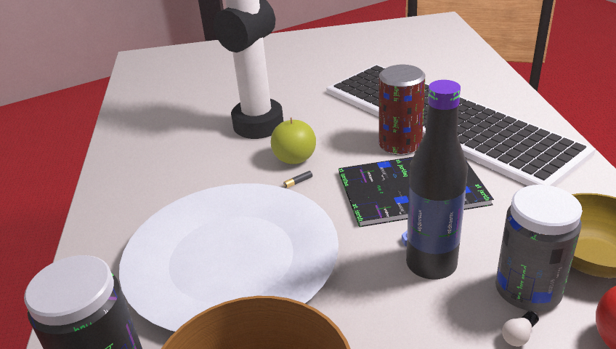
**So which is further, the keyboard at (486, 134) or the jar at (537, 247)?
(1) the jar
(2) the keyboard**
2

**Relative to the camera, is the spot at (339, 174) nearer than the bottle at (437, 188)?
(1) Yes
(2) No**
2

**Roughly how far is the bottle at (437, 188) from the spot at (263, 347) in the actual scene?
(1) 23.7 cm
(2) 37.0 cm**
1

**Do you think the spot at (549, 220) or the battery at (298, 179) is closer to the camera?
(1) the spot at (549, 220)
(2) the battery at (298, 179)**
1

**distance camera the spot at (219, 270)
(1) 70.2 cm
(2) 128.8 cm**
1

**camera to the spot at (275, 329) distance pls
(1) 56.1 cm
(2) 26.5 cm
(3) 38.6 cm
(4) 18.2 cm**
1

